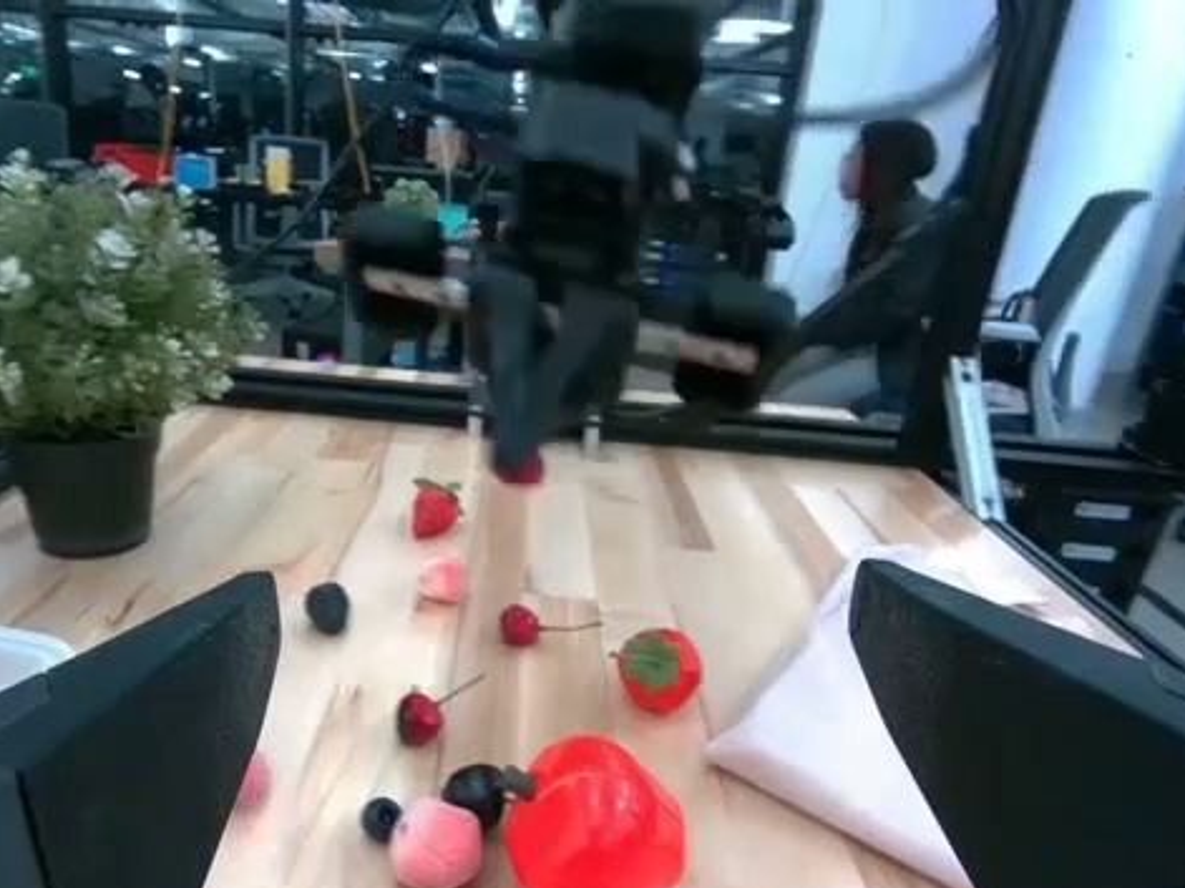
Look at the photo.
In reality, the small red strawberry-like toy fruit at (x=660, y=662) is 3.8 cm wide.
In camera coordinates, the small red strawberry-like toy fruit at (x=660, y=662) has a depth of 39.7 cm.
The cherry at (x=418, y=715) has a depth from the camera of 36.5 cm.
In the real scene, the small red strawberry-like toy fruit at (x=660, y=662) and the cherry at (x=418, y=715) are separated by 12.0 cm, point to point.
